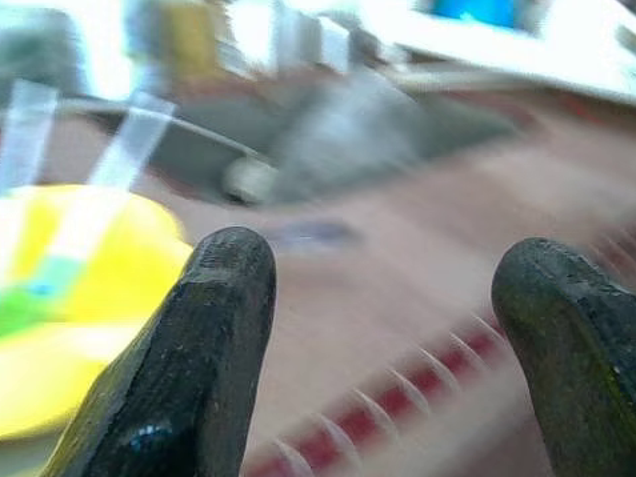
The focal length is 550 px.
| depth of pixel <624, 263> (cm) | 36 |
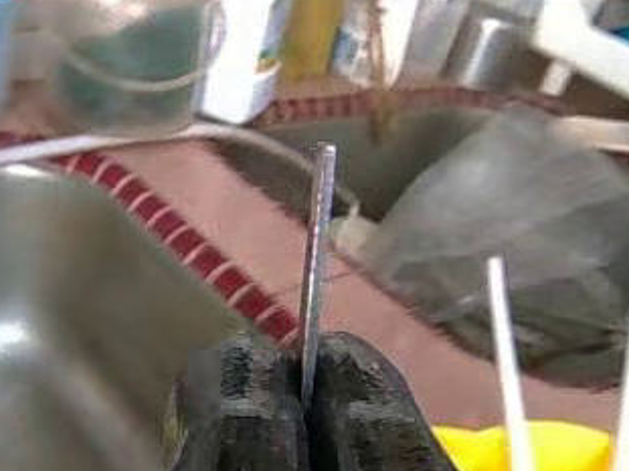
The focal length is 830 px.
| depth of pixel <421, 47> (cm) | 77 |
